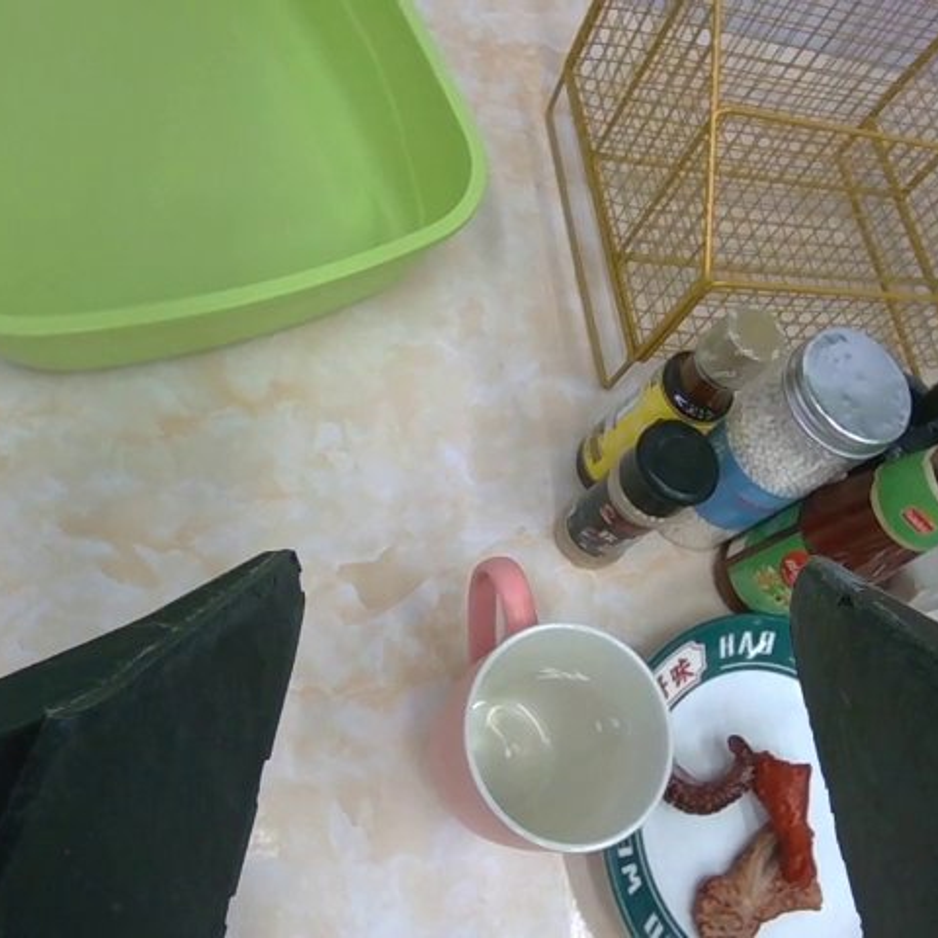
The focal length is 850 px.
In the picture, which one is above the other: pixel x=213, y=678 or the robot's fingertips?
the robot's fingertips
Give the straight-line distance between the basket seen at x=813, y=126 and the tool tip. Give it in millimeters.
about 383mm
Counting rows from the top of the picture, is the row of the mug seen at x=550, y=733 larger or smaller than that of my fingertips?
larger
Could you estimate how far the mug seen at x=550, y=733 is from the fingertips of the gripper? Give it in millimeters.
about 260mm
